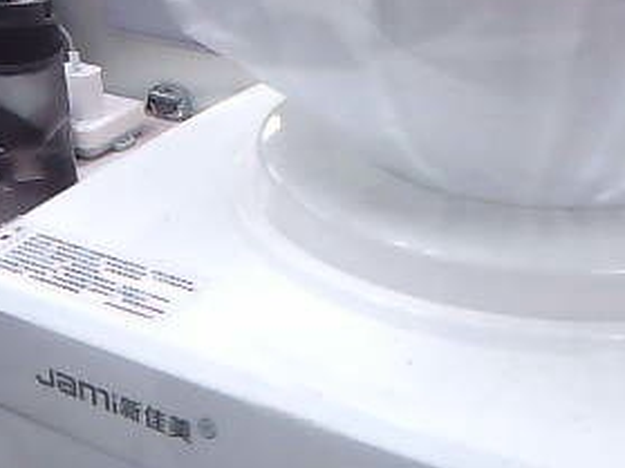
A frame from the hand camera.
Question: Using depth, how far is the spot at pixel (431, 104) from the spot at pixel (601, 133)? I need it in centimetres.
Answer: 4.3 centimetres

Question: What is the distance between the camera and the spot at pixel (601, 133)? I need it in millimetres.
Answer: 264 millimetres

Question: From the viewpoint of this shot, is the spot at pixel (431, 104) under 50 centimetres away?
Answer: yep

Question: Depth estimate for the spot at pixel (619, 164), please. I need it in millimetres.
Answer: 278 millimetres

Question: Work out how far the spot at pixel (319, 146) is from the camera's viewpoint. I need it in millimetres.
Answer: 353 millimetres

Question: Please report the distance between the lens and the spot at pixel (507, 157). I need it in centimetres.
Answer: 28.0 centimetres

